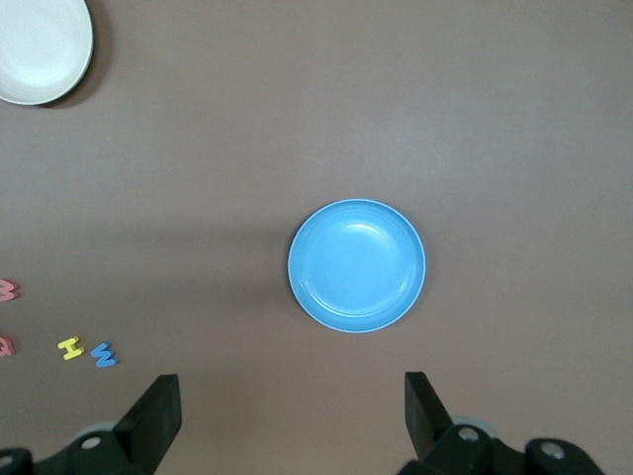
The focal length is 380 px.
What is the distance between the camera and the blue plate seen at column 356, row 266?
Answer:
22.4 in
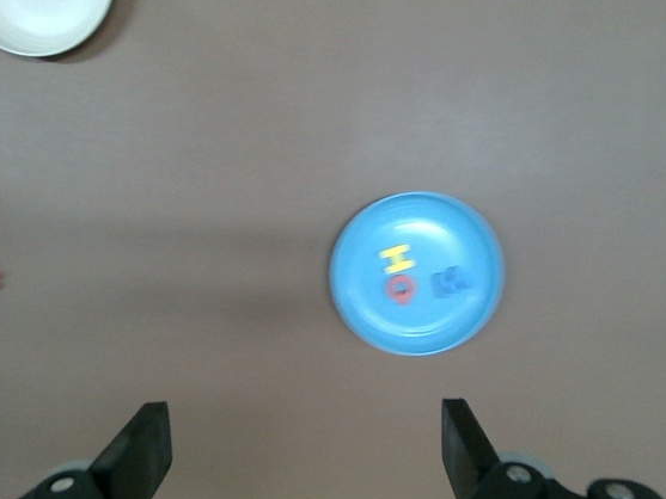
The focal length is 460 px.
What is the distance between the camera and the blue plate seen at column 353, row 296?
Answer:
22.3 in
